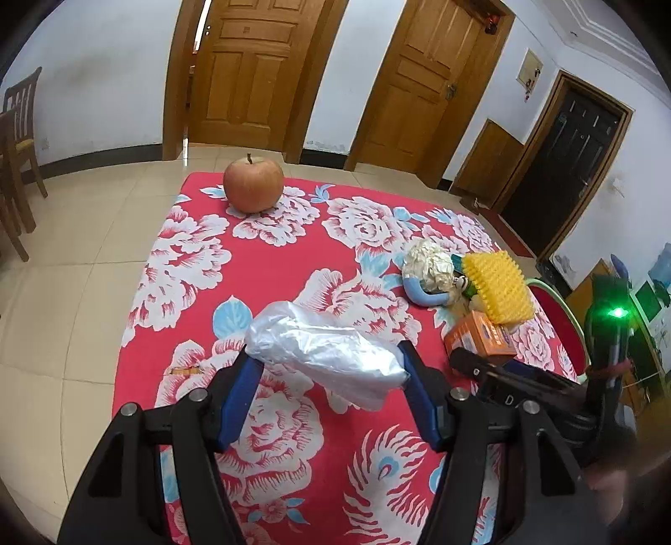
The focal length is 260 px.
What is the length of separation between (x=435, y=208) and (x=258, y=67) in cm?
170.6

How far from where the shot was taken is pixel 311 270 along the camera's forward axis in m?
0.24

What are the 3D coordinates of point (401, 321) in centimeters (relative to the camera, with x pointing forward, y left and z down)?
(23.2, -6.4, 4.1)

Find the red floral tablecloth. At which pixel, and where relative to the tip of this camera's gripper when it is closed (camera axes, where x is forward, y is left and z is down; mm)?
(268,259), offset (108, 61, -51)

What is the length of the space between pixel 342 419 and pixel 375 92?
1.89m

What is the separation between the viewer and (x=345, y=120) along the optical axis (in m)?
1.55

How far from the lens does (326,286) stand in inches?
9.26

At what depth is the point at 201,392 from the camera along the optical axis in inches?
2.87

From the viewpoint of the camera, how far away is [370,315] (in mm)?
226

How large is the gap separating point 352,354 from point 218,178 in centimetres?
32.5

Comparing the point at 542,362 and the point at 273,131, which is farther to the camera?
the point at 273,131

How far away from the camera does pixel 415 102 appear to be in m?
1.75

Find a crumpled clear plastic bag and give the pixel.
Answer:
[324, 356]

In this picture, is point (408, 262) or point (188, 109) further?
point (188, 109)

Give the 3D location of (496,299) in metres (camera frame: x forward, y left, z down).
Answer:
(0.196, -0.145, 0.020)

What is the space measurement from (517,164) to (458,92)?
1.09m

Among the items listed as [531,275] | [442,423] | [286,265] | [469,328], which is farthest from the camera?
[531,275]

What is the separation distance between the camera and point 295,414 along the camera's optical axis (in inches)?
5.87

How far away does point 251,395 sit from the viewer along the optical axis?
0.09 meters
